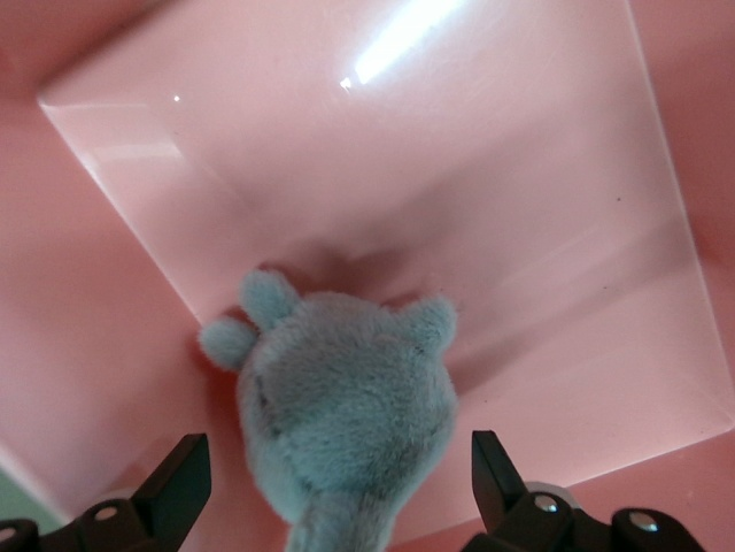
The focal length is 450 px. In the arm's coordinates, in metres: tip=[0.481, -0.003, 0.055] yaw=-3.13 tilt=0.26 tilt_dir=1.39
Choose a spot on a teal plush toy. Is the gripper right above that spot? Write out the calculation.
Teal plush toy: pixel (348, 399)
Going straight down, the gripper lands at: (340, 439)
Error right in the picture: about 0.004 m
Error up in the picture: about 0.019 m
Picture right, in the arm's axes = (cos(yaw), sin(yaw)) = (cos(-3.13), sin(-3.13)) = (-1.000, -0.012)
Picture up, in the arm's axes = (-sin(yaw), cos(yaw)) = (0.012, -1.000)
Move = error right * picture right + error up * picture up = 0.004 * (-1.000, -0.012) + 0.019 * (0.012, -1.000) = (-0.004, -0.019) m
Goal = tip + move = (0.481, -0.003) + (-0.004, -0.019) = (0.477, -0.022) m
Length of the move = sqrt((-0.004)^2 + (-0.019)^2) = 0.019 m
Lined up (within 0.02 m)? 0.019 < 0.02, so yes
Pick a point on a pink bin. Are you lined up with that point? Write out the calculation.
Pink bin: pixel (521, 160)
Going straight down, the gripper lands at: (340, 439)
Error right in the picture: about 0.071 m
Error up in the picture: about 0.093 m
Picture right, in the arm's axes = (cos(yaw), sin(yaw)) = (cos(-3.13), sin(-3.13)) = (-1.000, -0.012)
Picture up, in the arm's axes = (-sin(yaw), cos(yaw)) = (0.012, -1.000)
Move = error right * picture right + error up * picture up = 0.071 * (-1.000, -0.012) + 0.093 * (0.012, -1.000) = (-0.070, -0.094) m
Goal = tip + move = (0.481, -0.003) + (-0.070, -0.094) = (0.411, -0.097) m
Length of the move = sqrt((-0.070)^2 + (-0.094)^2) = 0.117 m
Lined up (within 0.02 m)? 0.117 >= 0.02, so no
